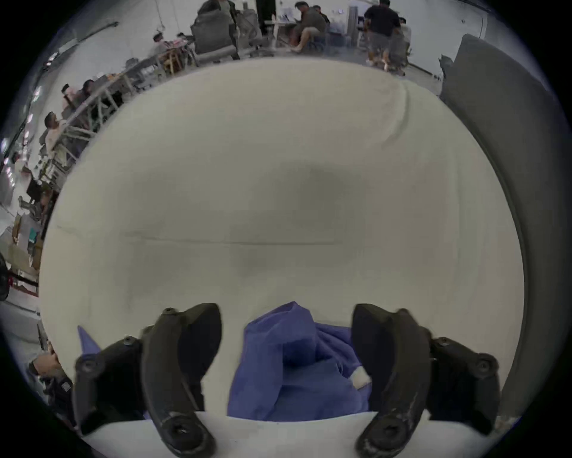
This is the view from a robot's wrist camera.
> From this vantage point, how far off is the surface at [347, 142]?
Maybe 250 mm.
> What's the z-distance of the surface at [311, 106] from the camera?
300 mm, roughly.
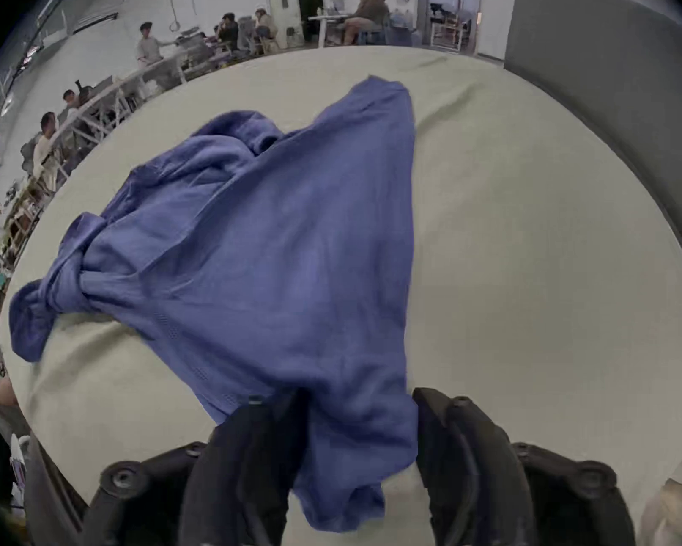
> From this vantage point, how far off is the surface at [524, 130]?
Maybe 249 mm.
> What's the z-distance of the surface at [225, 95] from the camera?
430 mm, roughly.
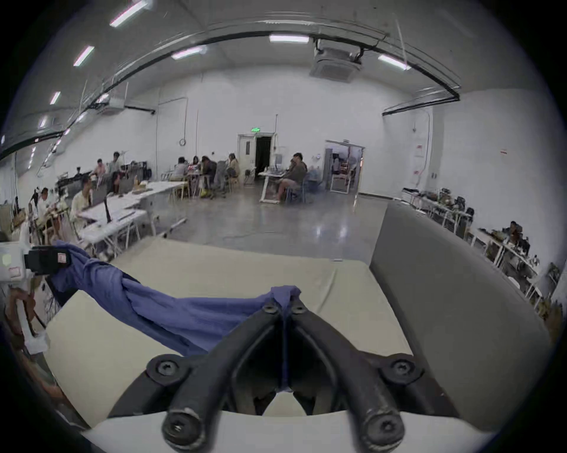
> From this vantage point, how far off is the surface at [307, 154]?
Maybe 6221 mm.
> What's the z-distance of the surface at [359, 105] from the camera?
5213 mm, roughly.
